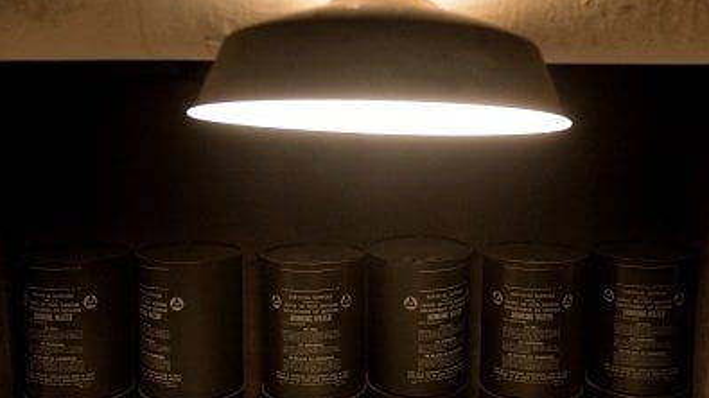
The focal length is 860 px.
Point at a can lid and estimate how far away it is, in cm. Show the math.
Pixel: (419, 250)
Endpoints: (367, 248), (472, 250)
Apparent size = sqrt((472 - 367)**2 + (250 - 248)**2) = 105 px
Physical size ~ 40.5 cm
Depth = focal length * physical size / apparent size = 860 * 40.5 / 105 = 331.7 cm
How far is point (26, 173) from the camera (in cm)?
351.1
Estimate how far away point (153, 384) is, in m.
3.12
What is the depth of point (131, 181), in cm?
358.3
